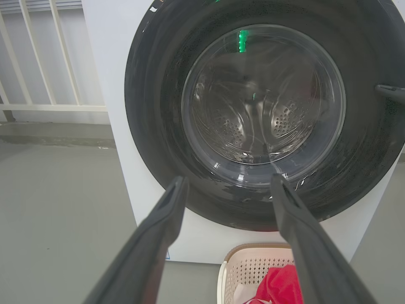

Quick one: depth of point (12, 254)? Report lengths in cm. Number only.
68.9
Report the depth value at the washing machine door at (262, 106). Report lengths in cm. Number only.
39.0
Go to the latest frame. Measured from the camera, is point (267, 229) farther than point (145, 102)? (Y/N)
Y
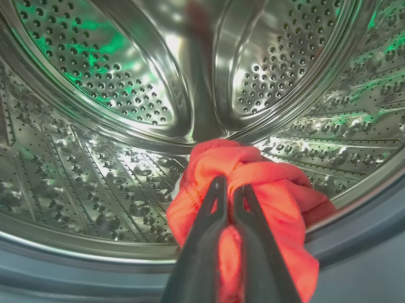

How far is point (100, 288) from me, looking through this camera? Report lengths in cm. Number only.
18.2
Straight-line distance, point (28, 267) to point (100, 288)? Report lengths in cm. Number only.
5.1
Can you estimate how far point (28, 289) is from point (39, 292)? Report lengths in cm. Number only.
0.7
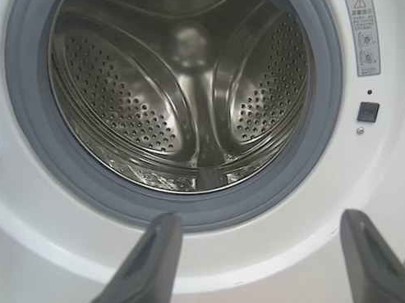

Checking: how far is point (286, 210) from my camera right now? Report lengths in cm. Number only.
46.8
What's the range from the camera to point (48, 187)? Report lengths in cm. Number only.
45.3
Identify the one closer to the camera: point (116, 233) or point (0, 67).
point (0, 67)
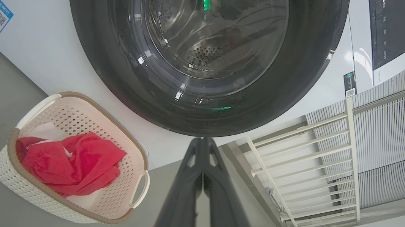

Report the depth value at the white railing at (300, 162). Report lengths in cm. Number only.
167.0
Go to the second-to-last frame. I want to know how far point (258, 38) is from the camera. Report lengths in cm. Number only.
66.5
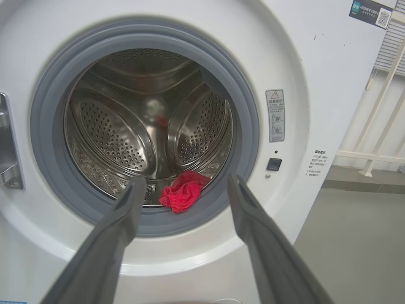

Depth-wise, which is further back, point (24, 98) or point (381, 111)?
point (381, 111)
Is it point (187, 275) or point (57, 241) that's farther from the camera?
point (187, 275)
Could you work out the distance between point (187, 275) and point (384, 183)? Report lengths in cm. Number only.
158.2
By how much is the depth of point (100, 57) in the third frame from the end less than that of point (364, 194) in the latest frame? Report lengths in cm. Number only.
69.8
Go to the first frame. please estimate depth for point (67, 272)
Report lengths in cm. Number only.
62.5
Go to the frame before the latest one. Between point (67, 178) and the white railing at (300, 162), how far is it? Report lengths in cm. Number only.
177.9
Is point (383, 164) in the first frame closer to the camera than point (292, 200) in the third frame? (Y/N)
Y
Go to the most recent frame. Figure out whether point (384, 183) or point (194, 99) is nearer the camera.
point (194, 99)
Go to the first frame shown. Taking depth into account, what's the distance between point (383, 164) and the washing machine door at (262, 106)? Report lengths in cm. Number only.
24.0
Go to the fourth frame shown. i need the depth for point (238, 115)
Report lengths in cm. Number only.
42.7
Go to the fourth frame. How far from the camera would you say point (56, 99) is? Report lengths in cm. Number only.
37.1
